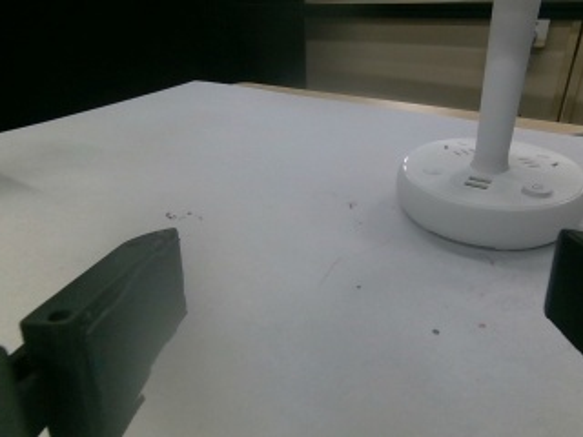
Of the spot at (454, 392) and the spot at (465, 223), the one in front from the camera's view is the spot at (454, 392).
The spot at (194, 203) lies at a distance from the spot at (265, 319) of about 14.2 cm.
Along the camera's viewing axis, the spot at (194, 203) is 30.7 cm out.
